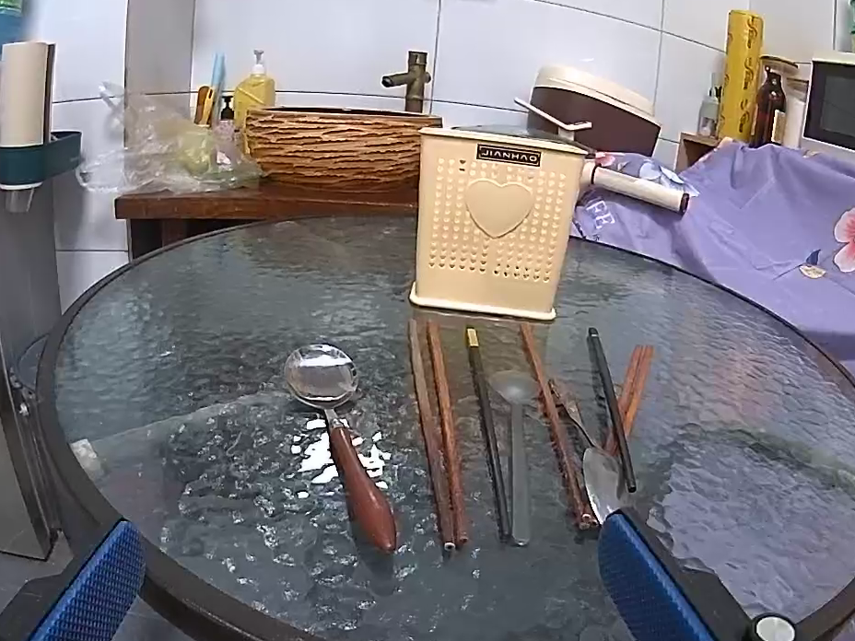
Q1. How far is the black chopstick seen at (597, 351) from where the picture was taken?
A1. Roughly 44 centimeters

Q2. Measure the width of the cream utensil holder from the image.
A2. Roughly 13 centimeters

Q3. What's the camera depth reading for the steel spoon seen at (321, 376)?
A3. Roughly 34 centimeters

